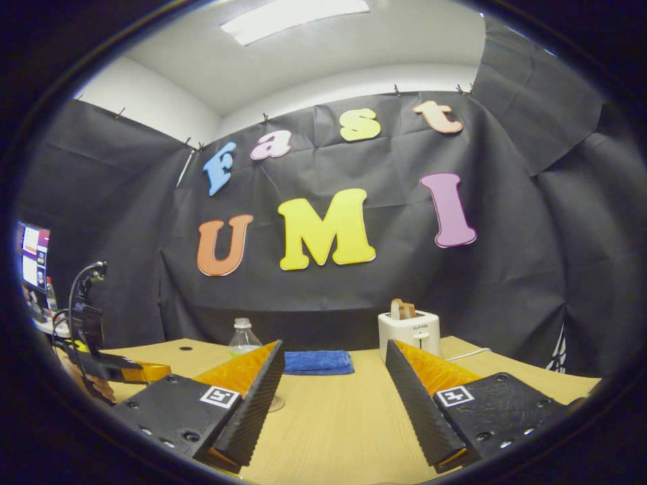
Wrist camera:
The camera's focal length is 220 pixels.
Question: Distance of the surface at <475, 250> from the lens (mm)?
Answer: Around 601 millimetres

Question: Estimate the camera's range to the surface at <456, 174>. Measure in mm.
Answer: Around 676 millimetres

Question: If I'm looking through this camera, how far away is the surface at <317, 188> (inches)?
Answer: Around 34.5 inches

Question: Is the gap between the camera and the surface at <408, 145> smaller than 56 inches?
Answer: Yes

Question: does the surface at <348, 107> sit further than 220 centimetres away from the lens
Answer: No

